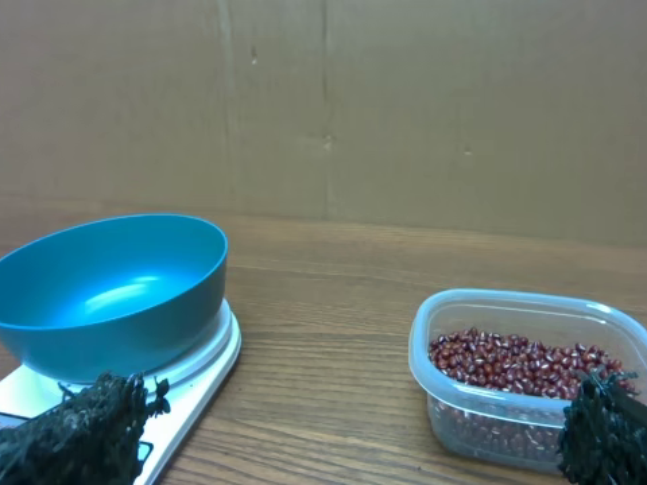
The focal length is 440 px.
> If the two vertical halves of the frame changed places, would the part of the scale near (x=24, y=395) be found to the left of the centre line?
No
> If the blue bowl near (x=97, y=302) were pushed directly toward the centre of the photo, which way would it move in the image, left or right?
Right
